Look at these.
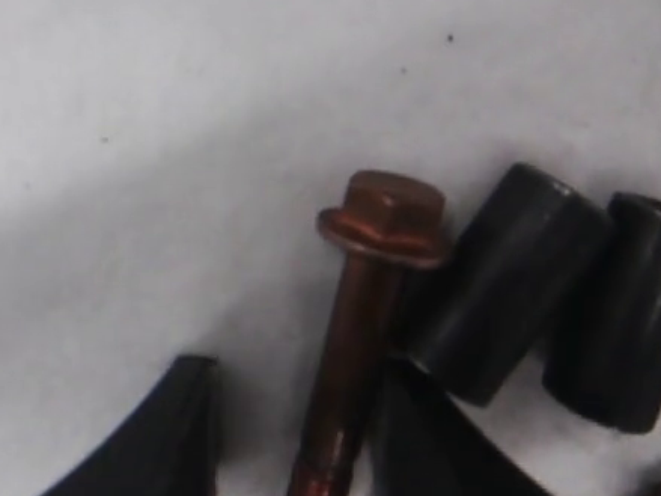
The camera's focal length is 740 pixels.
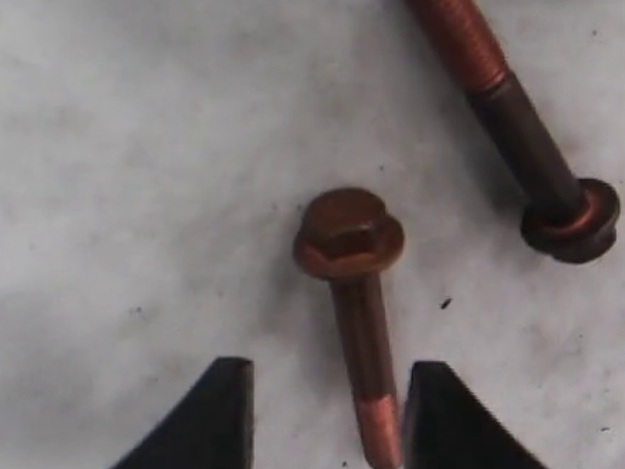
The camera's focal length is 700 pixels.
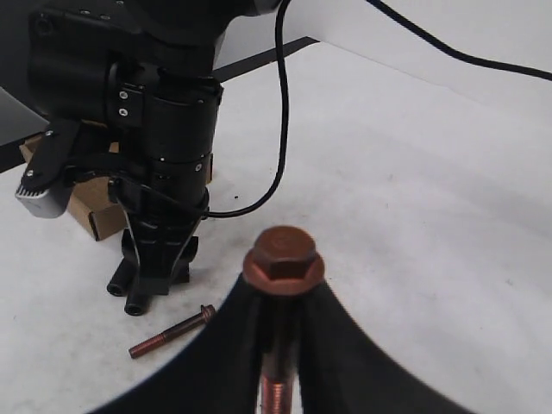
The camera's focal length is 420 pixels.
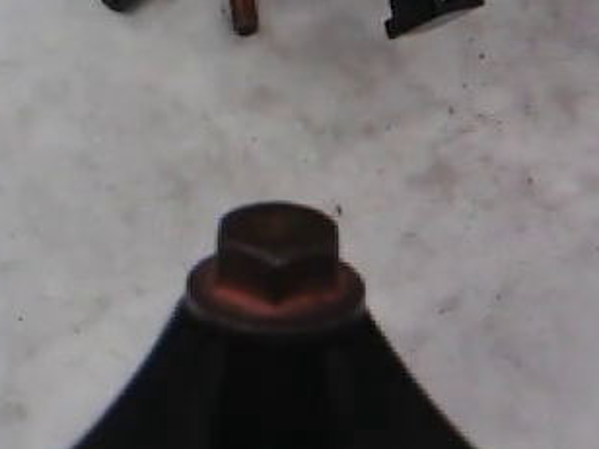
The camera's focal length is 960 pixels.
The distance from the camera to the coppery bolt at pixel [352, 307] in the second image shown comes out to 5 inches.
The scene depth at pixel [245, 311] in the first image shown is 5 inches.
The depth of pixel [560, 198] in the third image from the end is 6 inches.
